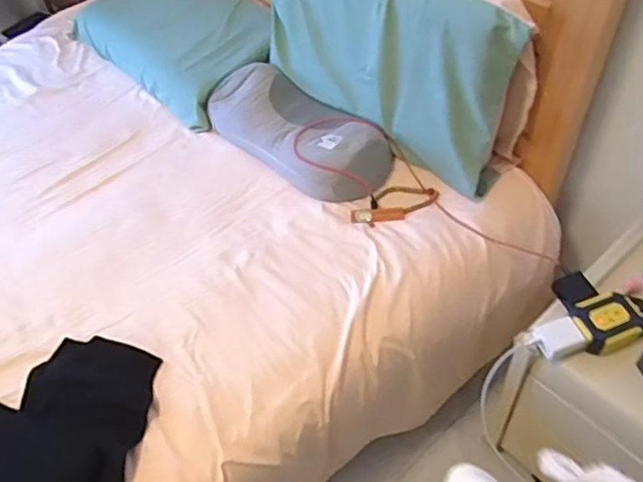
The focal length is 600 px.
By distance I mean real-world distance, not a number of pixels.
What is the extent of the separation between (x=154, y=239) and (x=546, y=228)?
2.673 ft

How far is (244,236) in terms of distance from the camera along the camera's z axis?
4.091ft

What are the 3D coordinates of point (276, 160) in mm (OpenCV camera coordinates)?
(-102, -182, 1344)

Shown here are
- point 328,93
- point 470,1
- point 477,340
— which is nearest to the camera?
point 470,1

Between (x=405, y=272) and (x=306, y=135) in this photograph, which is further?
(x=306, y=135)

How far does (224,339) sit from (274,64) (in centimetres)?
72.7

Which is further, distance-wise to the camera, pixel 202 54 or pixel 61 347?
pixel 202 54

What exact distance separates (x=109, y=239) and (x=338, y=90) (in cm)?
60.4

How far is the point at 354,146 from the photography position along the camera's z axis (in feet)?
4.092

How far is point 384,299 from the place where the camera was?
1110 millimetres

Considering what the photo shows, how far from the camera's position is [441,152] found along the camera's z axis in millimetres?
1210

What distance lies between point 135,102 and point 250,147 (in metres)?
0.407

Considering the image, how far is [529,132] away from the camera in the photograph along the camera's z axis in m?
1.185

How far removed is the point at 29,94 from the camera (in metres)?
1.657

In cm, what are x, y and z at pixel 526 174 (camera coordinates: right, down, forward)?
(42.3, -13.7, 123.4)

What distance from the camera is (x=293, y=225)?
1.251 meters

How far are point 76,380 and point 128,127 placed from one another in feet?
2.386

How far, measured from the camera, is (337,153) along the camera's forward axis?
1.243 metres

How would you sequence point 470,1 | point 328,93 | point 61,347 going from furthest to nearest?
point 328,93 > point 61,347 > point 470,1

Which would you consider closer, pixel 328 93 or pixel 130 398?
pixel 130 398

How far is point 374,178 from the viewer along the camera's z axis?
1278mm

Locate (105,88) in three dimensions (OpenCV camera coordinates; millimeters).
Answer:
(-596, -420, 1639)

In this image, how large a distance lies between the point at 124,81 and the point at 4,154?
0.372 m
